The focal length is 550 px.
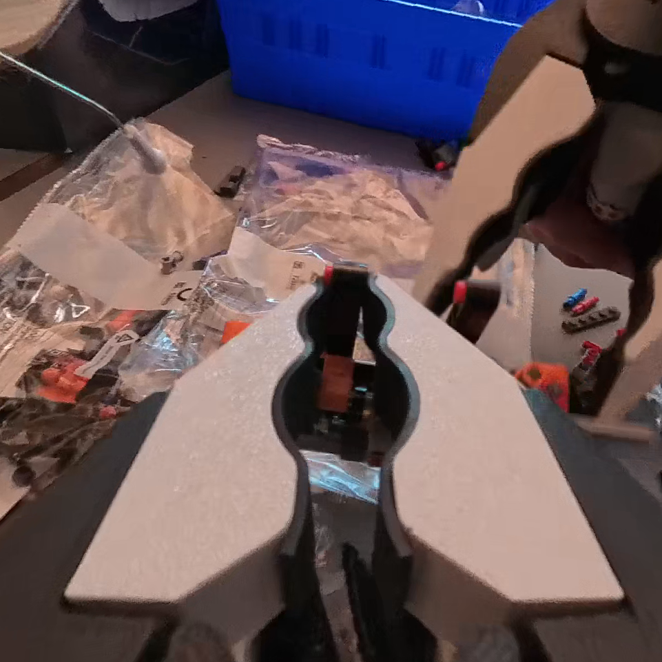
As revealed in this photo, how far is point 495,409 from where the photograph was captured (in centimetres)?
8.9

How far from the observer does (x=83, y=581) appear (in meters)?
0.066

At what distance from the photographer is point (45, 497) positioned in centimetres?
7.6

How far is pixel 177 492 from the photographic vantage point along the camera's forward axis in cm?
7.6

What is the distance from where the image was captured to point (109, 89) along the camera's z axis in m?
0.436

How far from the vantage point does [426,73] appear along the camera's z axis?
0.435 meters

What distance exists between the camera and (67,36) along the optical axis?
0.387m

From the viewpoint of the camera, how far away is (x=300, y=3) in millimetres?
430

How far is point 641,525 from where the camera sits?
7.0 centimetres
